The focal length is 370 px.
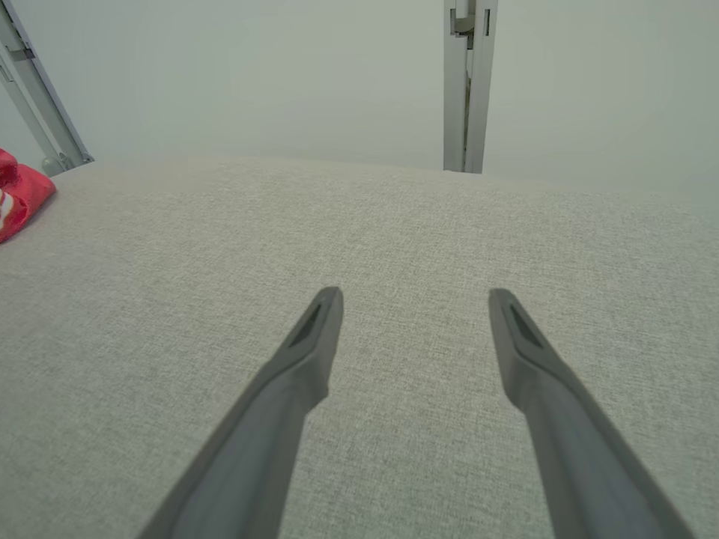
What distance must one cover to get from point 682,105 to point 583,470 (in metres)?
0.66

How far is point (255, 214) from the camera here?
0.34m

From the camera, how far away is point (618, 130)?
1.720 ft

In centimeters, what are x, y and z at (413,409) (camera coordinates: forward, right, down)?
(17.2, 2.6, 6.6)

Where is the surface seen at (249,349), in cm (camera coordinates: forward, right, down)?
(21.6, -6.1, 4.5)

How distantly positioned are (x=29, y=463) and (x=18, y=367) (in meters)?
0.07

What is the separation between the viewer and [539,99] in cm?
54.6

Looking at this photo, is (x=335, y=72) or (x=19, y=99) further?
(x=19, y=99)

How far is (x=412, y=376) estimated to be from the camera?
18.6 centimetres

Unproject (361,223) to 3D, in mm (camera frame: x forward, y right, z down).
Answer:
(307, 3, -38)

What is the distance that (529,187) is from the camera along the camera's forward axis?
1.121 ft

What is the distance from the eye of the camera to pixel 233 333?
22.8cm

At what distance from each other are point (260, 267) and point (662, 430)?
0.25m

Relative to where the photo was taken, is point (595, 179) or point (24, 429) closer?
point (24, 429)

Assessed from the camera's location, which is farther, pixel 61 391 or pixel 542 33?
pixel 542 33

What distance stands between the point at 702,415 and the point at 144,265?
35.8 centimetres

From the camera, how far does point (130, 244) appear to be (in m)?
0.33

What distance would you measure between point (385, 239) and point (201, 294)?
13.2 cm

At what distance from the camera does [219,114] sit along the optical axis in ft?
2.59

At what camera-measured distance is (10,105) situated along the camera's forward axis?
0.89 metres

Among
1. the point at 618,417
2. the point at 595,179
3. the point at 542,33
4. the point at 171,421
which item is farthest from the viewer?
the point at 595,179

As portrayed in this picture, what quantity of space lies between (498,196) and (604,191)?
0.339 feet

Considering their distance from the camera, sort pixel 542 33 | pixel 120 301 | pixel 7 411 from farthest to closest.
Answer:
pixel 542 33, pixel 120 301, pixel 7 411
